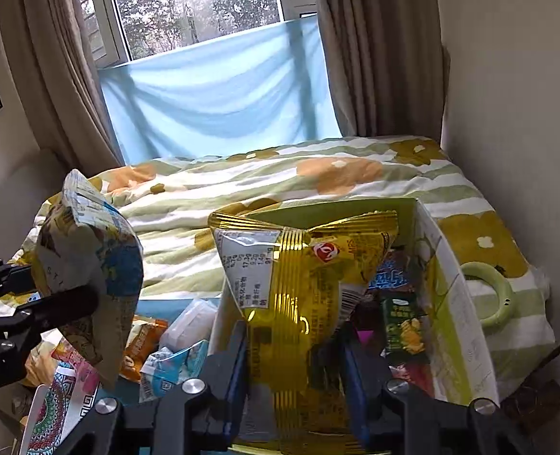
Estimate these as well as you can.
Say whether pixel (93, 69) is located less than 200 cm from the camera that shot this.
Yes
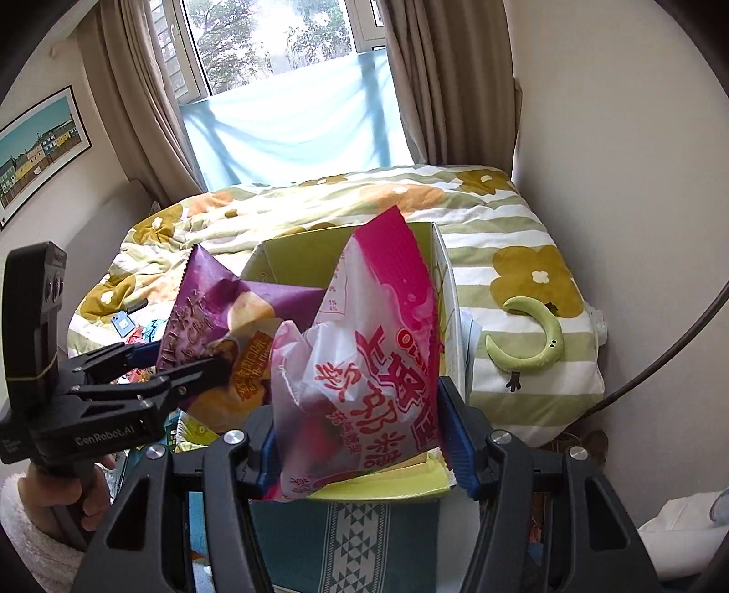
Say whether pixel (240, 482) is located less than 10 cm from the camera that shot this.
Yes
